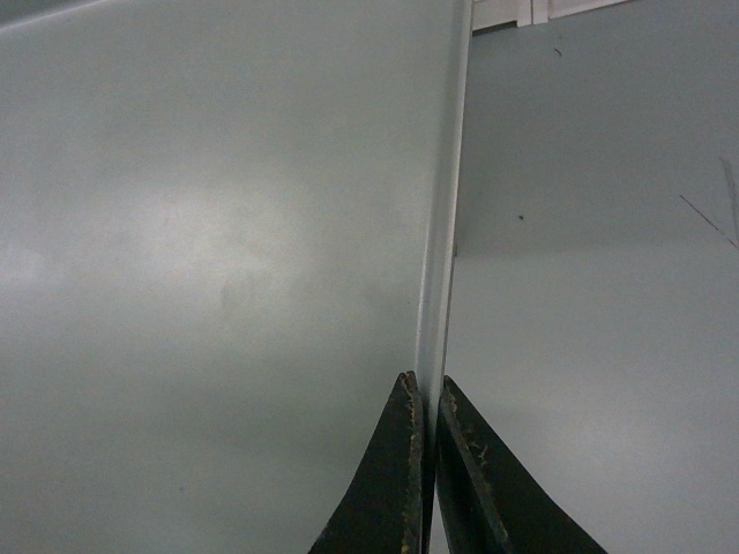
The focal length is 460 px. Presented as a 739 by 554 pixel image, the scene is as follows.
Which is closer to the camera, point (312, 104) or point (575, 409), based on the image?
point (312, 104)

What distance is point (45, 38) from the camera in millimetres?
173

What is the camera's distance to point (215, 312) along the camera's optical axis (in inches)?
4.98

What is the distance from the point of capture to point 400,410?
8.3 centimetres

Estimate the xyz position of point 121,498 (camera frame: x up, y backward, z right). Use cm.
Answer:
(-5.8, -12.4, -7.0)

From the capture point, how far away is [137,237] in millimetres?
141

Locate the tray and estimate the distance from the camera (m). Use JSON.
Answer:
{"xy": [208, 231], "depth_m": 0.133}

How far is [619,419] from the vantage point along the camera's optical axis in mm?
873

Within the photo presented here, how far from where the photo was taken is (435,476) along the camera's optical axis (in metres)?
0.09

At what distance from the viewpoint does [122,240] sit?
0.469 feet

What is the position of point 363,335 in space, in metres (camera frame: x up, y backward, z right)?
(-0.012, -0.110, -0.004)

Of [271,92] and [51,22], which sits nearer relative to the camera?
[271,92]

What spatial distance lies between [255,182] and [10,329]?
0.325ft

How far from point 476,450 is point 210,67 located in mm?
141

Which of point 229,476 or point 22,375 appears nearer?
point 229,476

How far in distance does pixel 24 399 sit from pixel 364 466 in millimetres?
130

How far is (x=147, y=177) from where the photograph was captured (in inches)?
5.74
